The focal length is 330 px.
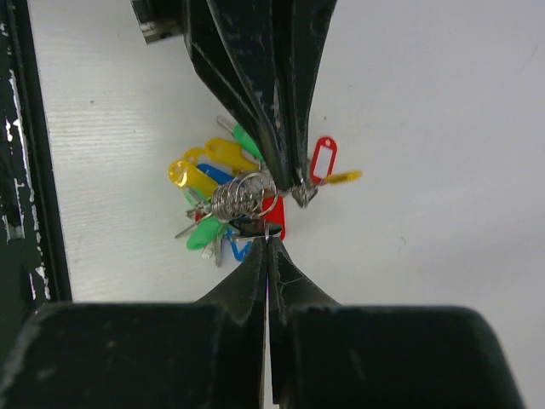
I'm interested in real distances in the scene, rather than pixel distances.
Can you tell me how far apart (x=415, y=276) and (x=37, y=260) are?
0.34 m

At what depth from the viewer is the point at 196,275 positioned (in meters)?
0.28

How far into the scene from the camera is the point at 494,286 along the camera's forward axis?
1.269ft

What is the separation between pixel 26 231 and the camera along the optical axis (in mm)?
238

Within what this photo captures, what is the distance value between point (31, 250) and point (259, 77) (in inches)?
8.76

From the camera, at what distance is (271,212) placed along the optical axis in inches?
11.68

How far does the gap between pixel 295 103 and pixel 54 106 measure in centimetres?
21.1

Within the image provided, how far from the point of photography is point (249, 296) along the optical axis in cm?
8.2

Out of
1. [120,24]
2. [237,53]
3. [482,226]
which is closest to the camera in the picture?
[237,53]

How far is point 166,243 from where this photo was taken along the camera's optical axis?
271mm

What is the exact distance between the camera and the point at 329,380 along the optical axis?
2.9 cm

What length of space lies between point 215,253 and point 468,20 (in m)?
0.39

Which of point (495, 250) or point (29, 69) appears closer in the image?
point (29, 69)

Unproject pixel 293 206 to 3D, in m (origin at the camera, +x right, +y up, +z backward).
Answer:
(0.019, -0.001, -0.308)

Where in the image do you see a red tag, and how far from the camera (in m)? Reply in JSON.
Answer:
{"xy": [322, 158], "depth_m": 0.319}

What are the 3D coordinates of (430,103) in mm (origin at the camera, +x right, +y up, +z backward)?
(174, 113, -364)

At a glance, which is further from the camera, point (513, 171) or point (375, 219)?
point (513, 171)

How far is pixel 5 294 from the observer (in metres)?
0.23
